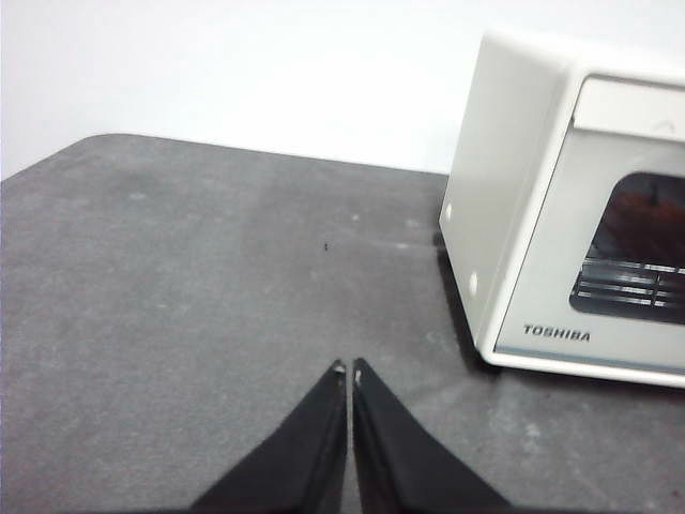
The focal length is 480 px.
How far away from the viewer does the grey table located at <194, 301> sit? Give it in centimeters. 37.4 cm.
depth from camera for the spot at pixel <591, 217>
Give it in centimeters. 25.9 cm.
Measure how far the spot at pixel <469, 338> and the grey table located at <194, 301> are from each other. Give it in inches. 8.4 in.
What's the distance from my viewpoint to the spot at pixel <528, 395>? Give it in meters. 0.325 m.
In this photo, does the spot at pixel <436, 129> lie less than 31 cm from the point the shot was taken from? Nope.
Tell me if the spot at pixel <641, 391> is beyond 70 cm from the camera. Nope.
